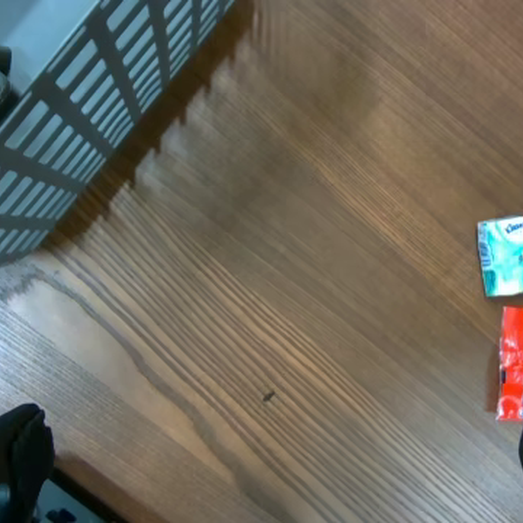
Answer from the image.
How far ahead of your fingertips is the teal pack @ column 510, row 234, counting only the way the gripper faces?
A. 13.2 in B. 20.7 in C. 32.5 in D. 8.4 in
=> A. 13.2 in
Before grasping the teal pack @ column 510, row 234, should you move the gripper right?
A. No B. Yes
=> B. Yes
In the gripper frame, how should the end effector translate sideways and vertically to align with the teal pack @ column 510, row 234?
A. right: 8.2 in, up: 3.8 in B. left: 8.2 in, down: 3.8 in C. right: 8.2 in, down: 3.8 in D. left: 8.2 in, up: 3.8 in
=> C. right: 8.2 in, down: 3.8 in
